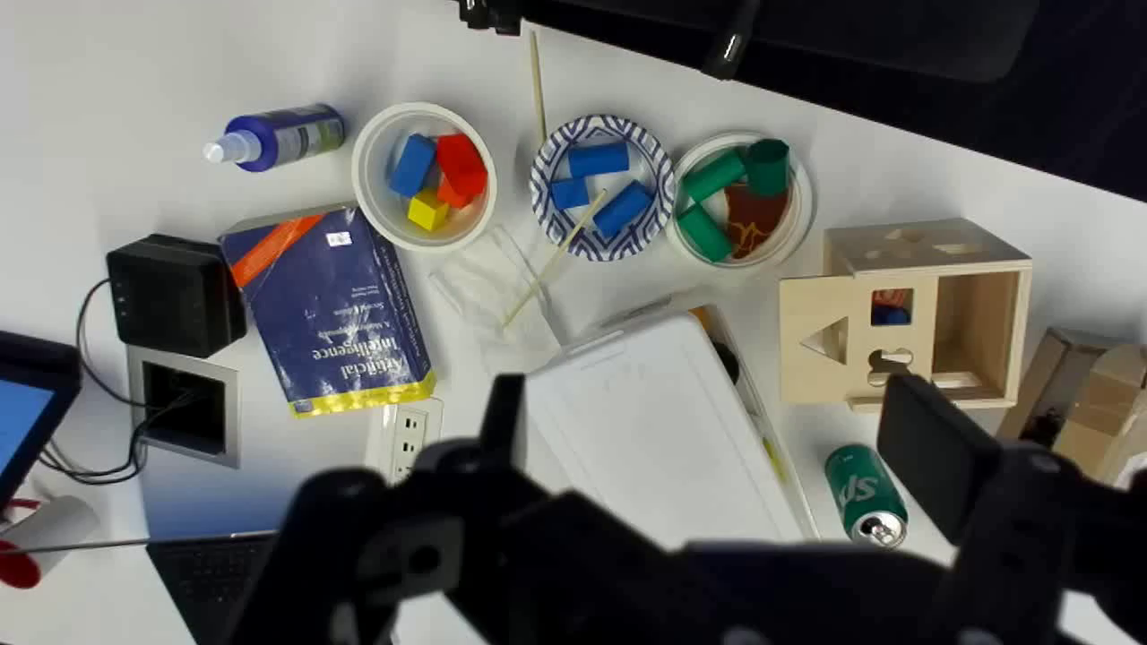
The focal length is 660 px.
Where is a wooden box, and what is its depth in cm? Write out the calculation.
Location: (925, 328)
Edge pixels: (778, 311), (1026, 316)
Span in pixels = √((1026 - 778)² + (316 - 311)²) = 248 px
Real span ≈ 21.2 cm
Distance = focal length × real span / span in pixels = 660 × 21.2 / 248 = 56.4 cm
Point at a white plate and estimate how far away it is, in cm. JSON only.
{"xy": [803, 207], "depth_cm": 66.8}
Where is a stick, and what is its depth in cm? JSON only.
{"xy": [557, 255], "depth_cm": 72.2}
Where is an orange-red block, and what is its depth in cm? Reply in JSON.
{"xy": [455, 194], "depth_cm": 69.5}
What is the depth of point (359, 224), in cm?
71.5
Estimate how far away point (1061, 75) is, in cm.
135.3
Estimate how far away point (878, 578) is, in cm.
9.0
